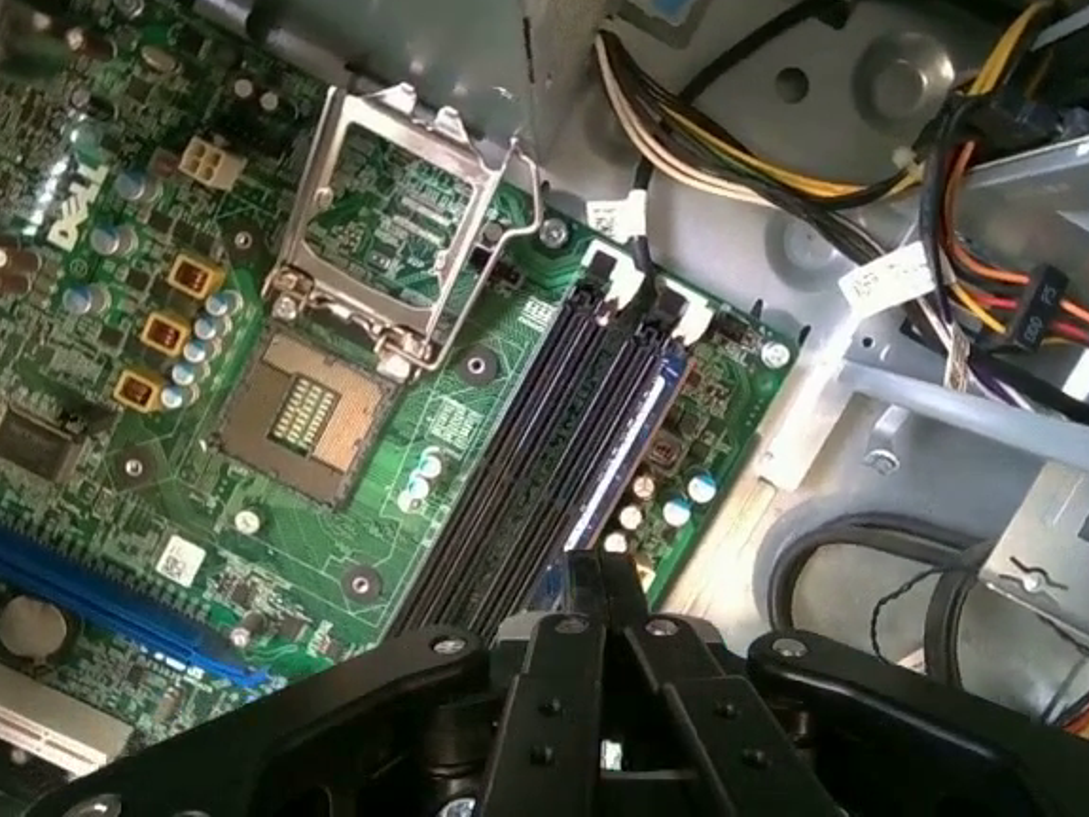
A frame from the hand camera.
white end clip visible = Yes.
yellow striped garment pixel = Not found.
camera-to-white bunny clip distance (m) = Not in frame.
